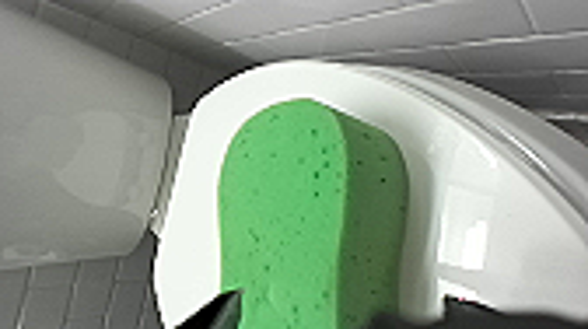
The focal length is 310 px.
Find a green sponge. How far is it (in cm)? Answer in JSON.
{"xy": [313, 190], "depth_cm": 15.8}
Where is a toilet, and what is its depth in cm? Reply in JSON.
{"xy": [495, 250], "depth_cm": 15.1}
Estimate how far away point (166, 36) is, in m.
0.540
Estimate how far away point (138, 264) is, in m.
0.705
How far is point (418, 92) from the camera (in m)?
0.193
